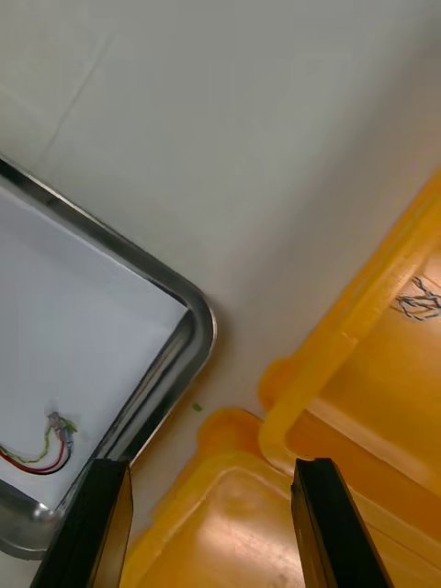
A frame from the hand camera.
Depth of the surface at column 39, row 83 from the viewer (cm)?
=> about 23.8cm
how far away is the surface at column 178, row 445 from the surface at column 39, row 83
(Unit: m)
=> about 0.281m
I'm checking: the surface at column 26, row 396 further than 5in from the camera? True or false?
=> true
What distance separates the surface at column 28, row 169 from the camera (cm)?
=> about 24.9cm
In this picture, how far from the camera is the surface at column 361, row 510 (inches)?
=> about 8.9in
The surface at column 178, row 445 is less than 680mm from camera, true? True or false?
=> true
